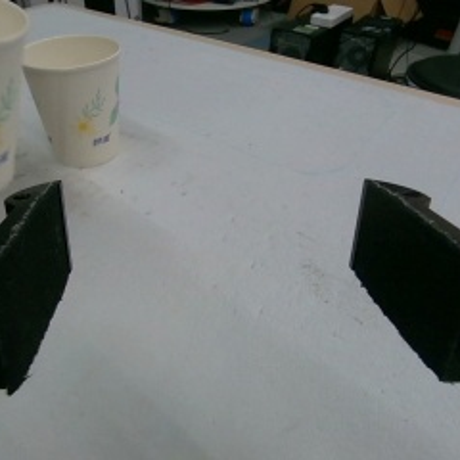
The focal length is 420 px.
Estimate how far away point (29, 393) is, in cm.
18.5
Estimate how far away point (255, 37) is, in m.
2.516
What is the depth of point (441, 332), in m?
0.081
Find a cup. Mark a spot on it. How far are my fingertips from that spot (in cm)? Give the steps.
Where the fingertips would meet: pixel (210, 253), depth ≈ 11.2 cm
Cup: pixel (87, 91), depth ≈ 28.0 cm
Ahead = object depth − fingertip depth = 28.0 − 11.2 = 16.8 cm
Right of the fingertips ≈ -7.0 cm
Down from the fingertips ≈ -10.0 cm
Distance = √(ahead² + right² + down²) = √(16.8² + (-7.0)² + (-10.0)²) = 20.8 cm
